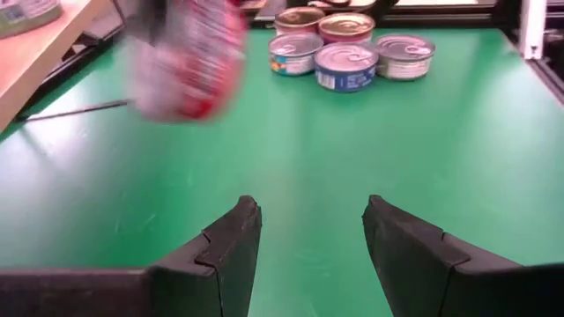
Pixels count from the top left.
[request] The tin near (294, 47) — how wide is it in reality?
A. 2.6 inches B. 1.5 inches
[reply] A.
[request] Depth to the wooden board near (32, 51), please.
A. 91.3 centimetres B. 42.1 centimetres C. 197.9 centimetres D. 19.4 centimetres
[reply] D.
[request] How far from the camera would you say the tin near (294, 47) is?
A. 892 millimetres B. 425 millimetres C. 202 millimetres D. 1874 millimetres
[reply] B.
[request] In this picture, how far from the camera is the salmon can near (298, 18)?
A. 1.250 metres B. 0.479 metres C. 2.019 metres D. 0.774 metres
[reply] B.
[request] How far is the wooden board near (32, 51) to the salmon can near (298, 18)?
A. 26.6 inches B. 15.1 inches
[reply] B.
